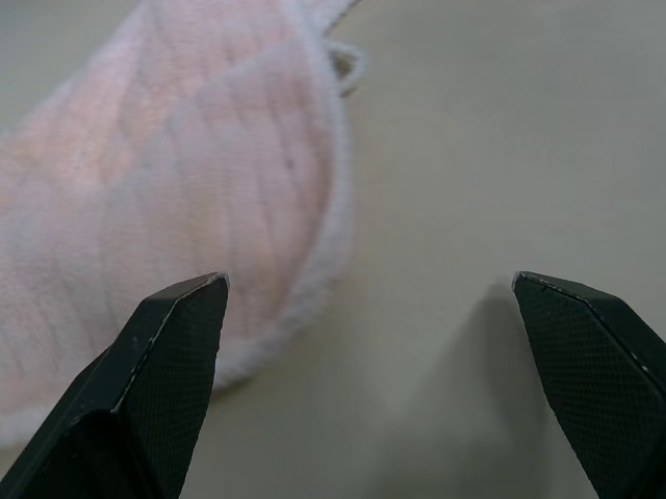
How far does the camera sit from point (200,213) (m)?
0.124 metres
Say the depth of point (238,238). Give it in m.
0.117 metres
How far away does point (602,441) sit from the point where this was shot (m)?
0.068 metres
